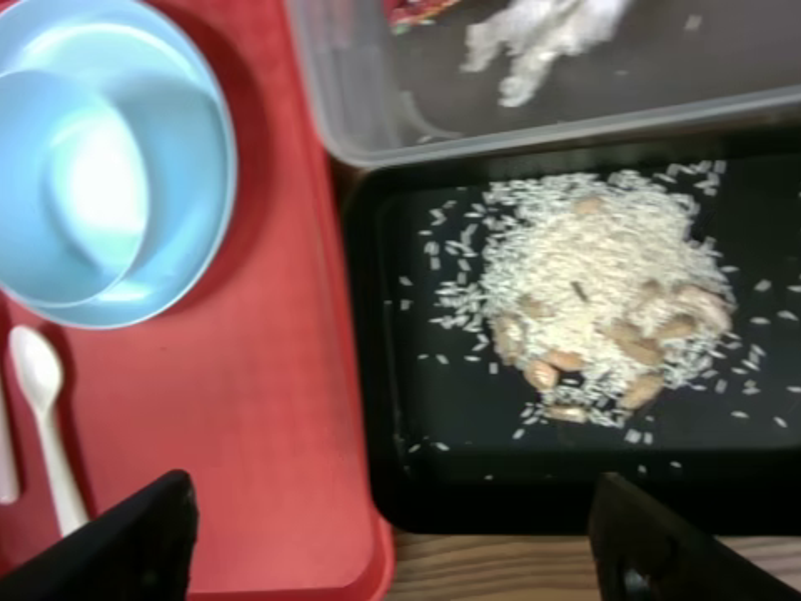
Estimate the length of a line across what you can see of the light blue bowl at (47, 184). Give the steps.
Actual size: about 12.1 cm
Edges: (46, 74), (46, 304)
Size in the image = 304 - 74 = 230 px
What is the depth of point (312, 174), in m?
0.295
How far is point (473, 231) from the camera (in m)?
0.286
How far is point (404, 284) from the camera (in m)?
0.297
